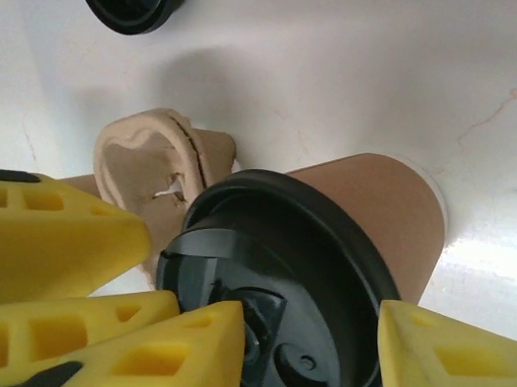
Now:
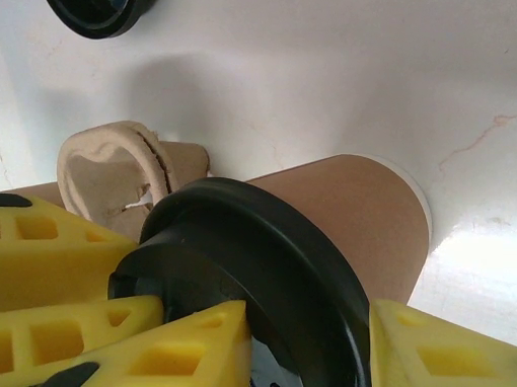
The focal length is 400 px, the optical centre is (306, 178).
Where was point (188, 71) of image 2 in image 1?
[216, 63]
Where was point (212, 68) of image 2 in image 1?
[239, 59]
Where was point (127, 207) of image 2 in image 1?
[157, 194]
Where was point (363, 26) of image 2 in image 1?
[384, 11]
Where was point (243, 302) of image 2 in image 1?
on the gripper
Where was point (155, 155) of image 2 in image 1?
[188, 138]
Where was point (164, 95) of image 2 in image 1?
[193, 87]
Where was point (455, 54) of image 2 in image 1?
[472, 32]
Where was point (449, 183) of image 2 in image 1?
[468, 157]
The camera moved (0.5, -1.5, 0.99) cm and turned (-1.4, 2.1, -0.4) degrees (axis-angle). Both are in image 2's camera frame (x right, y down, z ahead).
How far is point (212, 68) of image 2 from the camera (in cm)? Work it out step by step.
In image 1: (239, 59)
Lens distortion: small
Without the rotation = (239, 59) rotated by (1.4, -2.1, 0.4) degrees = (224, 47)
Shift in y = 47 - 68 = -21 px
Pixels from centre = 47 - 178 = -131 px
Depth = (focal length * move down - pixels from centre * move ahead) / shift = (400 * (-1.5) - (-131) * 0.99) / (-21) = (-600 - (-129.69)) / (-21) = -470.31 / (-21) = 22.4 cm
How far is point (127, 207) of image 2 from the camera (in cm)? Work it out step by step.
In image 1: (157, 194)
Lens distortion: small
Without the rotation = (157, 194) rotated by (1.4, -2.1, 0.4) degrees = (140, 183)
Shift in y = 183 - 207 = -24 px
Pixels from centre = 183 - 178 = 5 px
Depth = (focal length * move down - pixels from centre * move ahead) / shift = (400 * (-1.5) - 5 * 0.99) / (-24) = (-600 - 4.95) / (-24) = -604.95 / (-24) = 25.2 cm
